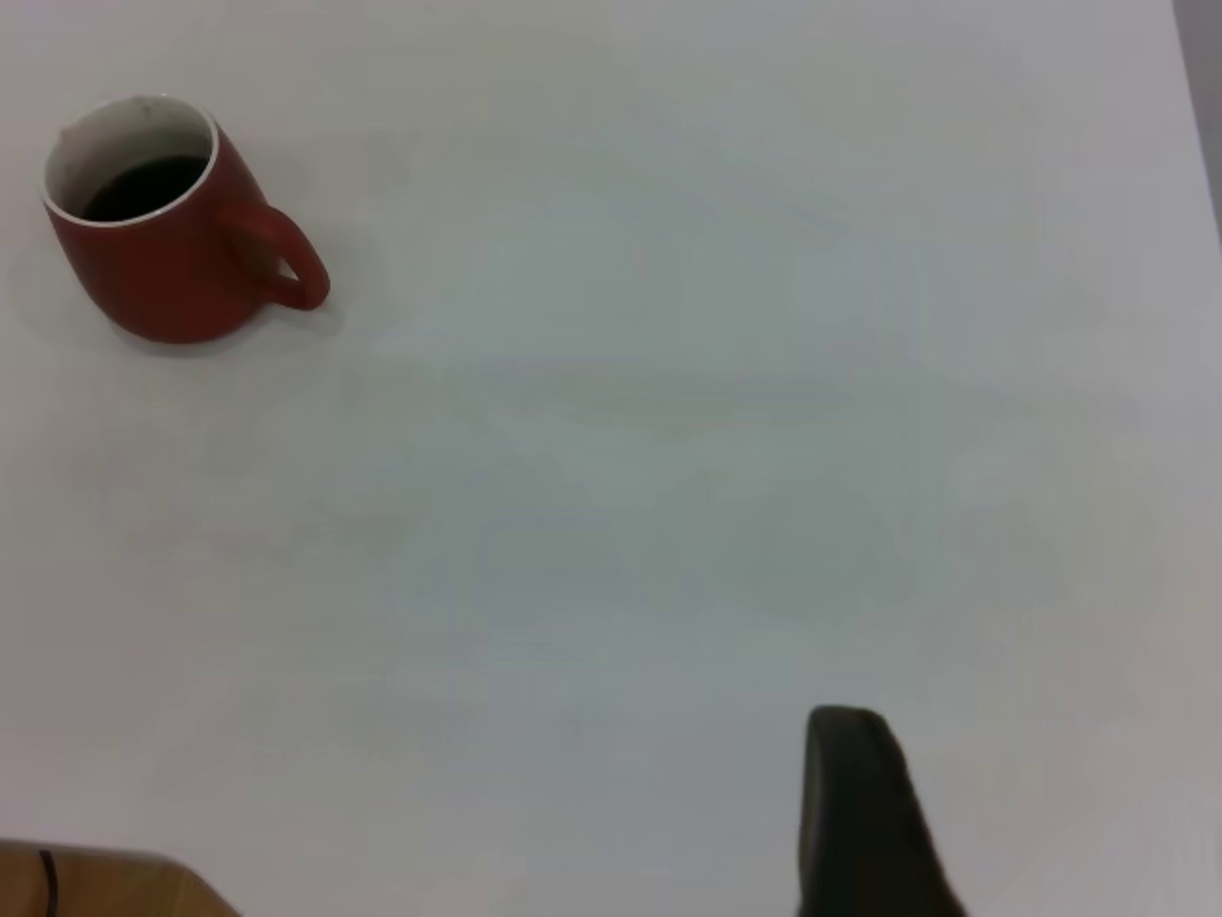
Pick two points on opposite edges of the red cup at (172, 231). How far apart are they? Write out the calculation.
Physical size ≈ 9.7 cm
Edges: (90, 297), (249, 171)
Apparent size = √((249 - 90)² + (297 - 171)²) = 203 px
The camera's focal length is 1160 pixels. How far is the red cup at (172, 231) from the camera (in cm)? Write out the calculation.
Distance from the camera = focal length × physical size / apparent size = 1160 × 9.7 / 203 = 55.4 cm
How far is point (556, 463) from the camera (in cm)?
54.3
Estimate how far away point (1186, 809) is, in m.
0.463
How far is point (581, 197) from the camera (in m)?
0.618
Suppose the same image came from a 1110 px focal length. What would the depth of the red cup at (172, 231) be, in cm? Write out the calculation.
Distance from the camera = focal length × physical size / apparent size = 1110 × 9.7 / 203 = 53.0 cm
